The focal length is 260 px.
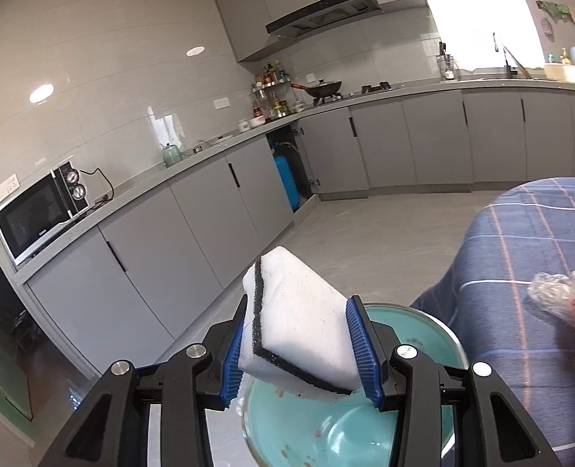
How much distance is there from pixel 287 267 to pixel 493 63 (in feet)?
8.06

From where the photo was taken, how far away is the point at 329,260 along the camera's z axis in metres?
1.48

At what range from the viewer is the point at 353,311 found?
3.97 inches

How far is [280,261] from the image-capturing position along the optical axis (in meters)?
0.11

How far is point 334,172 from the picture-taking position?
2.06 metres

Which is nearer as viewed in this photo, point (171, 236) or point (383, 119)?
point (171, 236)

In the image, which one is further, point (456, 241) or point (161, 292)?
point (456, 241)

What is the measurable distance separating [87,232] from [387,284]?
1.31m

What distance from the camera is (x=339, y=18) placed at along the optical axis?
170.2 centimetres

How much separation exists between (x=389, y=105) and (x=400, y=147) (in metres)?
0.31

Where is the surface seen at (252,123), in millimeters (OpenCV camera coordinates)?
(-279, -861, 1927)

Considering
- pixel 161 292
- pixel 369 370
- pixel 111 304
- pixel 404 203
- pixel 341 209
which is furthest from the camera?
pixel 341 209

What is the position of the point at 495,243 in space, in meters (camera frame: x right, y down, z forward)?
(0.273, 0.011, 0.266)

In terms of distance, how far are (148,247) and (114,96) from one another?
1160 millimetres

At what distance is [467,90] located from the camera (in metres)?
1.19

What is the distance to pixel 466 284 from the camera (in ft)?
0.79

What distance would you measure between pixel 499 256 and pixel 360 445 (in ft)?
1.11

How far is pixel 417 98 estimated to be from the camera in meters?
1.41

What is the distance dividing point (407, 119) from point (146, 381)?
6.168 ft

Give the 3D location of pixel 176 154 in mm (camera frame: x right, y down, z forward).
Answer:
(-752, -534, 1617)

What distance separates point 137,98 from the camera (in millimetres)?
1452

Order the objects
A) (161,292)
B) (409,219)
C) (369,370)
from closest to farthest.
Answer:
(369,370) → (161,292) → (409,219)

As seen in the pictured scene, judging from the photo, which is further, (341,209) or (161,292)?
(341,209)
